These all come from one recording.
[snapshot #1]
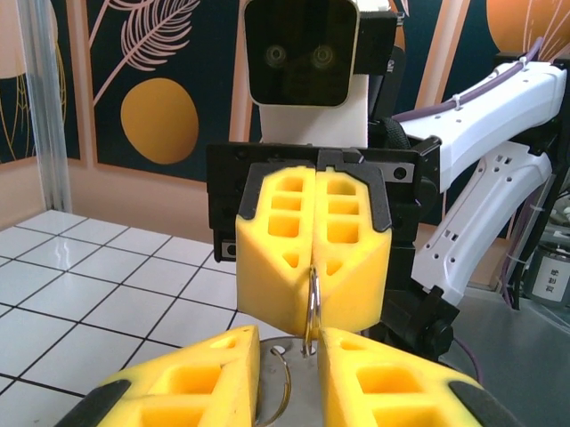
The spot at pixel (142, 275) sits 61 centimetres from the camera.
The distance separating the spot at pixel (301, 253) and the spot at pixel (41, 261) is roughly 66 centimetres.
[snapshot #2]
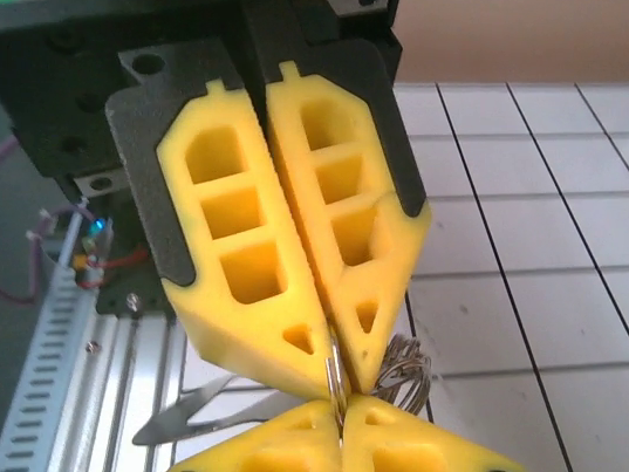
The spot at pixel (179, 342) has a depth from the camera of 40 centimetres.
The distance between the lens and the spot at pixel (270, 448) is 7 centimetres.
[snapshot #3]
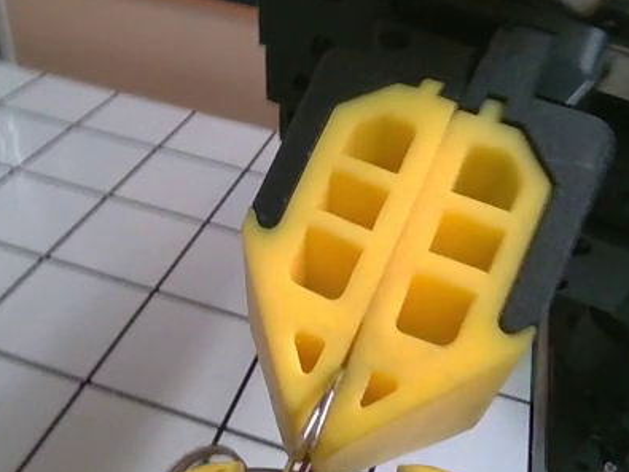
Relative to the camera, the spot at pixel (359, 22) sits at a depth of 13 centimetres.
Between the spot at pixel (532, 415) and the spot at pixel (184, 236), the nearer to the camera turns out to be the spot at pixel (532, 415).
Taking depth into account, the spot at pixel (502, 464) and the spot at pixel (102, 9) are 68 centimetres apart.
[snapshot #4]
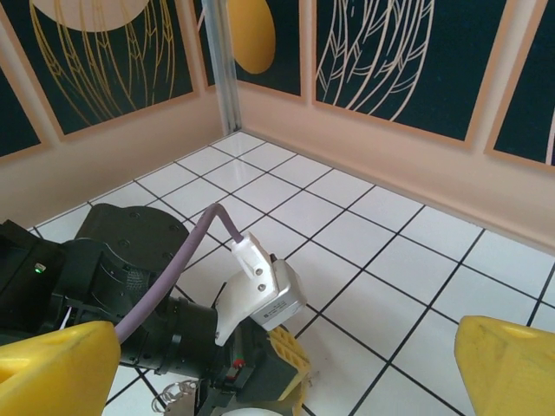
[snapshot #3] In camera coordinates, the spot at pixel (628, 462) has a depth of 41 centimetres.
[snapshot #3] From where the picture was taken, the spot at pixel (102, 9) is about 78 centimetres away.
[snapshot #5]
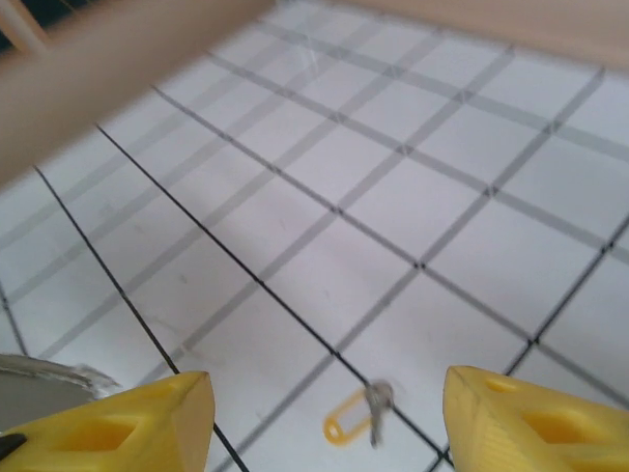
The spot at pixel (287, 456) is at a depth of 27 centimetres.
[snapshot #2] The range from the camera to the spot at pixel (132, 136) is 9 centimetres.
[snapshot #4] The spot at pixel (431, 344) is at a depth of 40 centimetres.
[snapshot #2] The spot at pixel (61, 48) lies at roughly 9 centimetres from the camera.
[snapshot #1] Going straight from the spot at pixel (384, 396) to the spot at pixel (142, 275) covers 61 centimetres.
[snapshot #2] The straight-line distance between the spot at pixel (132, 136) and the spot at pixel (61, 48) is 3 centimetres.
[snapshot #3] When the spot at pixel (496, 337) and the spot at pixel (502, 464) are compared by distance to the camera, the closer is the spot at pixel (496, 337).
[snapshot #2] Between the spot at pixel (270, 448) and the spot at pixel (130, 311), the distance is 37 centimetres.
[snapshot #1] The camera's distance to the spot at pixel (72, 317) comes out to 49 centimetres.
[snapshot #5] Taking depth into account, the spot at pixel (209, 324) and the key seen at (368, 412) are 15 centimetres apart.
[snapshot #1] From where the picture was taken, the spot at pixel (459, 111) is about 32 centimetres away.
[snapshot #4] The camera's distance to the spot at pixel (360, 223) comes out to 58 centimetres.
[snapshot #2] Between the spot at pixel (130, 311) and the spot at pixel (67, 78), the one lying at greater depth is the spot at pixel (130, 311).
